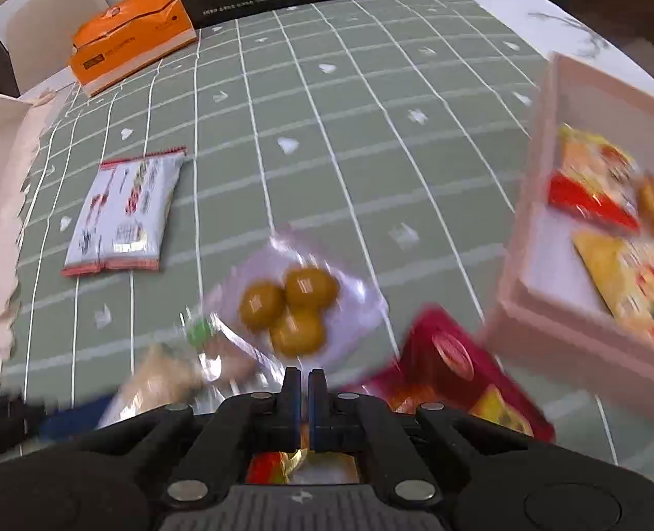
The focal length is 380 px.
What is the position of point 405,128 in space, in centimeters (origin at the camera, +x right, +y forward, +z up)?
(5.8, 26.6, 10.0)

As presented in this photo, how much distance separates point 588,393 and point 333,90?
28.5cm

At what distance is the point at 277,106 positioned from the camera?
0.30 m

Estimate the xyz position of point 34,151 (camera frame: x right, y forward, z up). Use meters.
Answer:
(-0.344, 0.349, 0.144)

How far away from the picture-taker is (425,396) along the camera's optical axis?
0.16 metres

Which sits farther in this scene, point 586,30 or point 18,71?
point 18,71

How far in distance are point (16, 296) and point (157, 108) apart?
0.22 metres

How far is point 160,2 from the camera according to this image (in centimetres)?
34.3

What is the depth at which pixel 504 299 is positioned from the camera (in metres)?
0.14

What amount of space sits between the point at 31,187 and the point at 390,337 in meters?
0.38

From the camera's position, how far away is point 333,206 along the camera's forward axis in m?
0.24

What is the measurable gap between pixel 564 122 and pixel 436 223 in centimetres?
13.7

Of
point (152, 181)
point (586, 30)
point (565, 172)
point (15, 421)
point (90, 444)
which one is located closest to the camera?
point (90, 444)

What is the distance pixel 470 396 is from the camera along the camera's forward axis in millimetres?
159

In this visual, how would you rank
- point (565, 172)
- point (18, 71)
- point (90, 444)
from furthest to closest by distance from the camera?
1. point (18, 71)
2. point (565, 172)
3. point (90, 444)

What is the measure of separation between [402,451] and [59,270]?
286 mm

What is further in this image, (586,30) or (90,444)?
(586,30)

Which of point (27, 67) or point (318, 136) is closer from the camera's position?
point (318, 136)

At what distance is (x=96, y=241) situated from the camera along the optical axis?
0.765 ft

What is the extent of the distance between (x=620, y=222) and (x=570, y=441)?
0.14 metres

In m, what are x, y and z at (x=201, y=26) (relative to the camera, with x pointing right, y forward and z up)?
(-0.158, 0.420, 0.320)

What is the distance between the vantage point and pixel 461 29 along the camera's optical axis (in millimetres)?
338

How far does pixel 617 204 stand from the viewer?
195 millimetres
